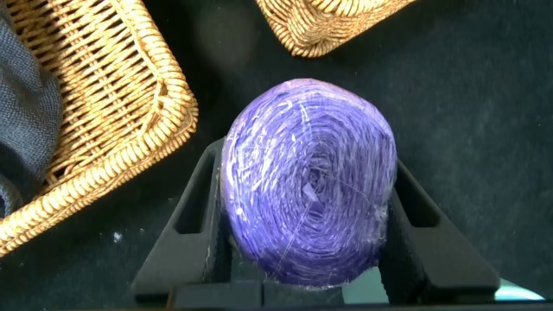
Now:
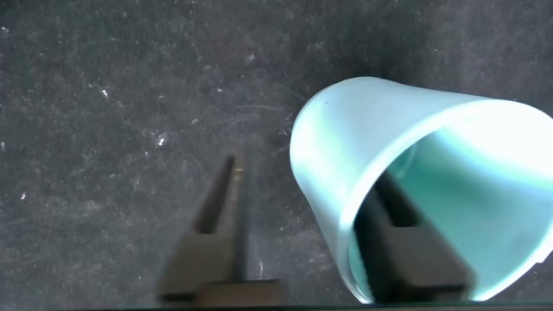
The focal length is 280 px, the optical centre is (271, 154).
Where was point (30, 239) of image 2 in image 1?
out of view
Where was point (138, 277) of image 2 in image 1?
out of view
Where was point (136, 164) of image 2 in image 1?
out of view
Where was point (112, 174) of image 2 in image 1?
out of view
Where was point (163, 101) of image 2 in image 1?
[242, 268]
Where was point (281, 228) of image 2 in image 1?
out of view
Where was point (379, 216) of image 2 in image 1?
on the gripper
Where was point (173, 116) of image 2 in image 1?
[249, 278]
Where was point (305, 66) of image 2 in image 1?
hidden
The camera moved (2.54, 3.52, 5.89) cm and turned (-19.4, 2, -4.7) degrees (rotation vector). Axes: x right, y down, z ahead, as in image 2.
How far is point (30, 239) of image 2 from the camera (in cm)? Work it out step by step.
Same point in image 1: out of view, so can't triangulate
Depth ≈ 15.7 cm
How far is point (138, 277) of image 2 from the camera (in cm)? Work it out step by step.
Same point in image 1: out of view, so can't triangulate
Depth ≈ 17.8 cm
